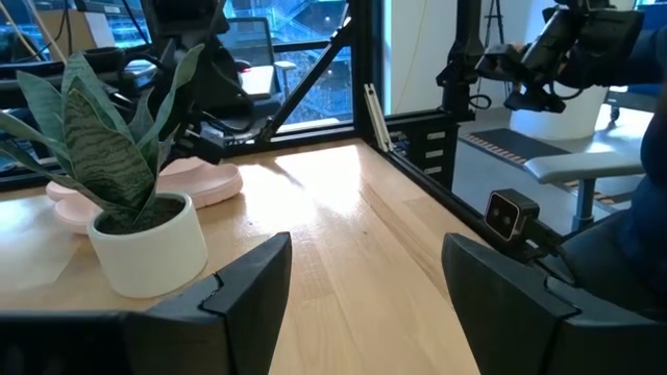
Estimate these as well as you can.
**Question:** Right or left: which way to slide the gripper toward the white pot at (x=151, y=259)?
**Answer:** Easy: left.

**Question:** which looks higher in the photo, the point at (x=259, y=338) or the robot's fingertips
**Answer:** The robot's fingertips are higher in the photo.

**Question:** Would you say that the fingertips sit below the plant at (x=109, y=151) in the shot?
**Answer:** Yes.

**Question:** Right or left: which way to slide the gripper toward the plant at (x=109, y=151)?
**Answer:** Easy: left.

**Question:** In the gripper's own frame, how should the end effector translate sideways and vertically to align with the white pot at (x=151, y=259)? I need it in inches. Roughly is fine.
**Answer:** You'd move 7 inches to the left and 5 inches down.

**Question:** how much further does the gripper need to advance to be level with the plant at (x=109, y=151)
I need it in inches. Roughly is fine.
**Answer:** It's 6 inches.

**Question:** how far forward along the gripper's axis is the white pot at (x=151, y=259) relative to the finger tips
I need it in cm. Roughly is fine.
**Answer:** About 18 centimeters, forward only.

